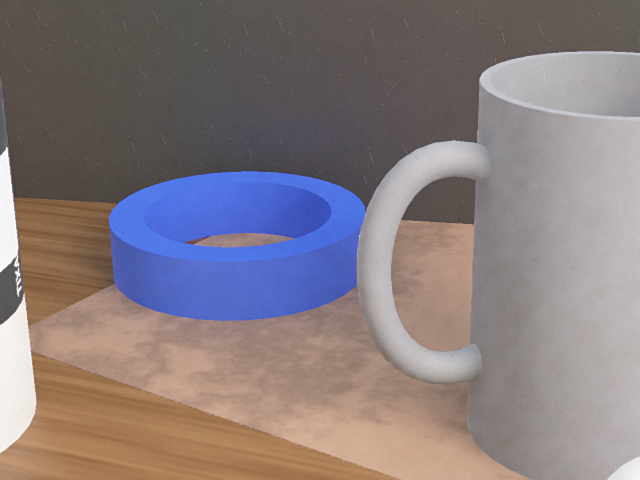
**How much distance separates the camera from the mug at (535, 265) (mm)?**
332

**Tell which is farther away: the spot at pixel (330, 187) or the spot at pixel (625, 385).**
spot at pixel (330, 187)

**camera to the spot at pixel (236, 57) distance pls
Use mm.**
540

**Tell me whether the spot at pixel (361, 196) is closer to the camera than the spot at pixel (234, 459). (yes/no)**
no

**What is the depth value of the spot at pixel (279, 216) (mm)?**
534

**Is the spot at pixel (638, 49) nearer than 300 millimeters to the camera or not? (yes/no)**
no

